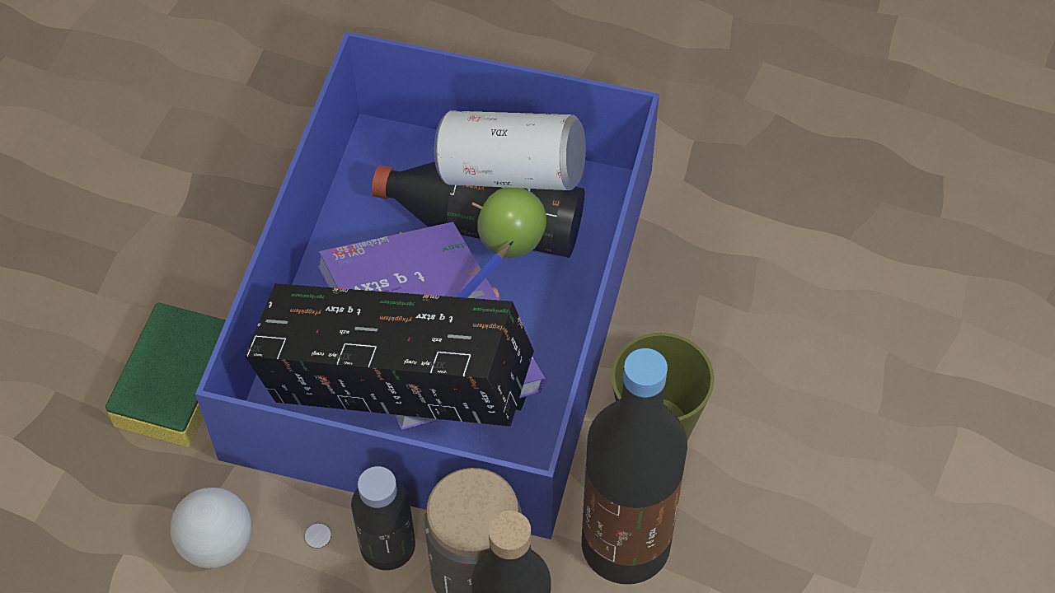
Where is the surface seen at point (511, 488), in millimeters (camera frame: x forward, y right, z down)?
(1330, -13, 150)

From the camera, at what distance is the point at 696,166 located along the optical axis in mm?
1656

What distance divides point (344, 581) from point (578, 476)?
220 mm

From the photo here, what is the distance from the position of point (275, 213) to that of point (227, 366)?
0.14 meters

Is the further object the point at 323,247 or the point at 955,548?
the point at 323,247

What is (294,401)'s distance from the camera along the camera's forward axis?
142.9 cm

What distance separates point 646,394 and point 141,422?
50.7 cm

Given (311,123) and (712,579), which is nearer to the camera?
(712,579)

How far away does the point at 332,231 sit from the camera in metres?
1.61

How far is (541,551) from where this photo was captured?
1.44 meters

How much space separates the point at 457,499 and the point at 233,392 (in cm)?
26.1

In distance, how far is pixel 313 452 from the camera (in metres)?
1.42

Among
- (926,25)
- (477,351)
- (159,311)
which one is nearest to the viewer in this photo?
(477,351)

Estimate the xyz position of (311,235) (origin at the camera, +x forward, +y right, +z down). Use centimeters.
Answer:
(161.0, -20.5, -5.7)

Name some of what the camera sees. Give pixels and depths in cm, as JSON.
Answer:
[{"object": "ball", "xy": [210, 527], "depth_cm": 138.6}, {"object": "sponge", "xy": [166, 375], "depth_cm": 149.3}]

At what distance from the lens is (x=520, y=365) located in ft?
4.52

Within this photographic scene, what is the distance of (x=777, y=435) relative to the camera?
4.921ft

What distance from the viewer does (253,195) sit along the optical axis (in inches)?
64.54
